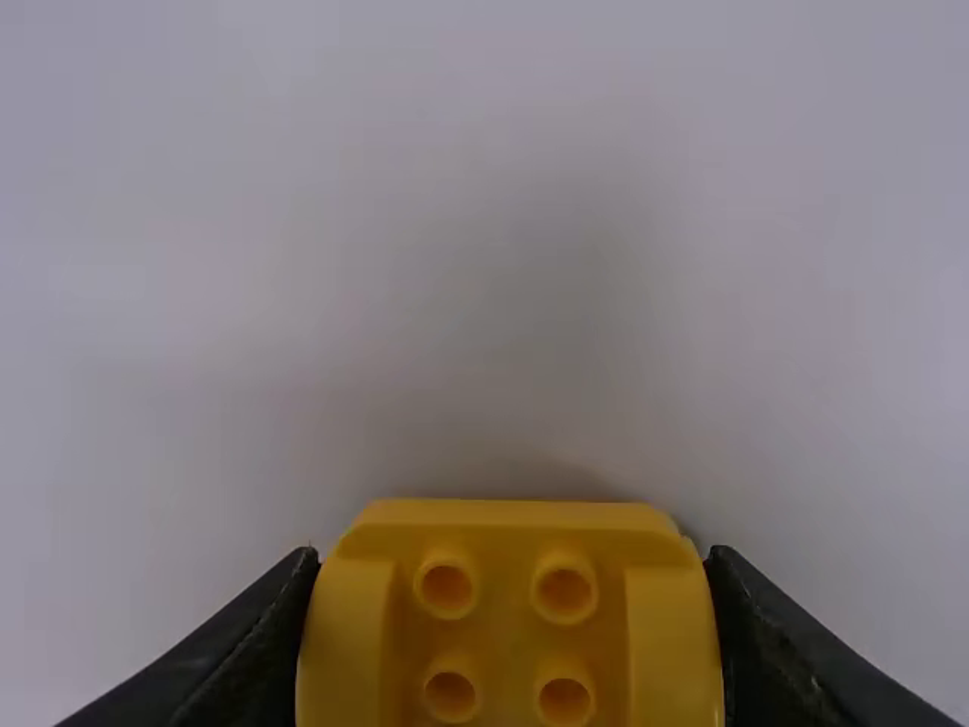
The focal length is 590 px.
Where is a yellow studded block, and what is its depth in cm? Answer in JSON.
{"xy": [462, 612], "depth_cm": 7.1}
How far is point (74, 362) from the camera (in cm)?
10.4
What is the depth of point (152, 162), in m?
0.095
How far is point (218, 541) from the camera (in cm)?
10.9
